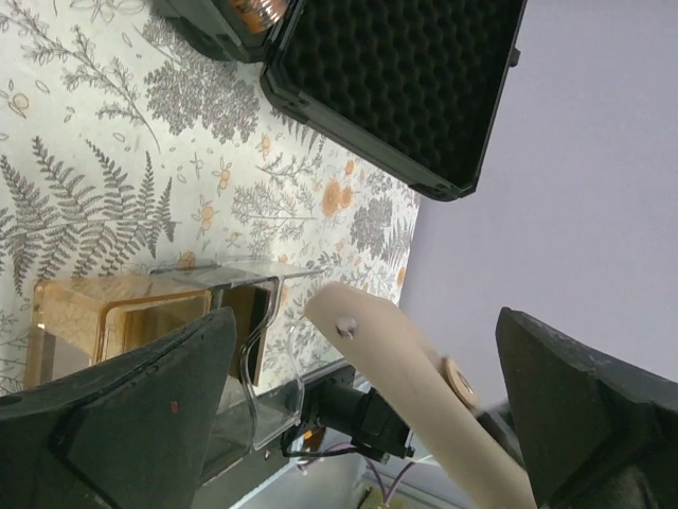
The distance of the surface at (108, 155) from the surface at (277, 128) is about 18.0 centimeters.
The depth of the surface at (628, 276) is 75.6 centimeters.
The camera depth at the surface at (602, 170) is 77.4 centimeters.
The estimated depth of the surface at (71, 125) from the camera is 27.6 centimeters.
The camera depth at the surface at (108, 155) is 29.9 centimeters.
From the camera's viewpoint, the farther of the surface at (393, 431) and the surface at (110, 192) is the surface at (393, 431).
distance from the surface at (110, 192) to the surface at (71, 125) is roughly 4.7 centimeters
The distance between the lens and the surface at (277, 128) is 44.6 centimeters.
